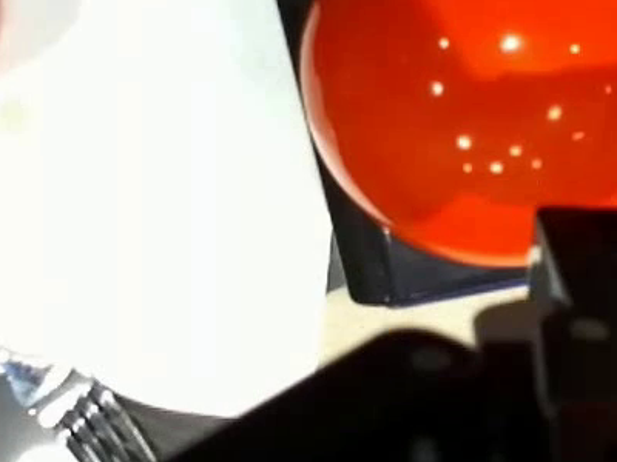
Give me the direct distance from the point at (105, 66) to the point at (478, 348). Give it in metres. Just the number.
0.237
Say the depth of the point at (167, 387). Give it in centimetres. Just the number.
38.0
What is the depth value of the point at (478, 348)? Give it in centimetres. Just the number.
13.3
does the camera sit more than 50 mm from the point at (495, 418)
yes
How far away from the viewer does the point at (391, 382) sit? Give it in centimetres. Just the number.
11.5
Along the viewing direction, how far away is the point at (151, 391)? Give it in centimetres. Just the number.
38.1
